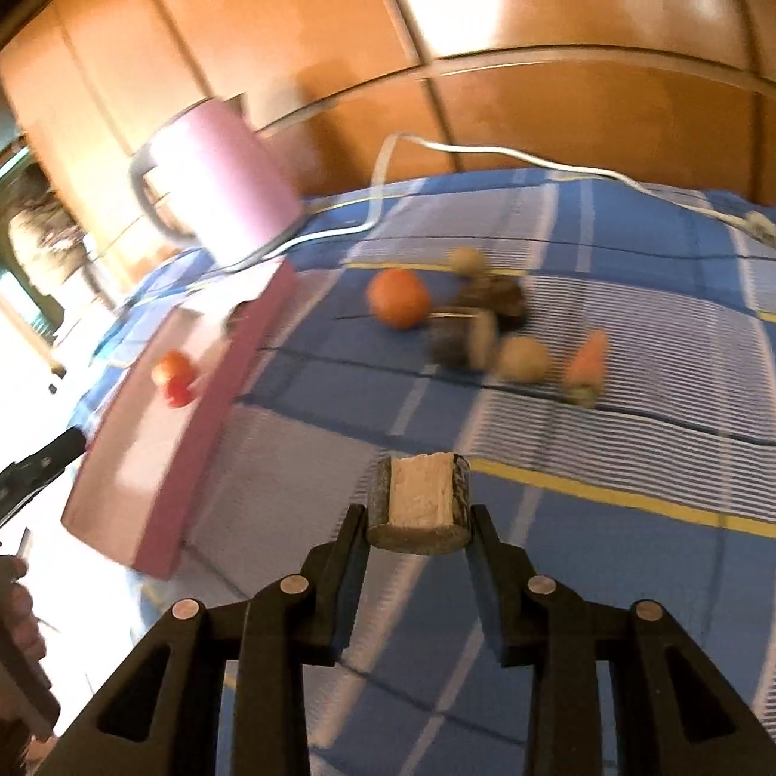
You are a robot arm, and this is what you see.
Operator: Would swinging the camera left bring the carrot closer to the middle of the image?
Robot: No.
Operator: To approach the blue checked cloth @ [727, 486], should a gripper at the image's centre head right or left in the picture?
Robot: Right.
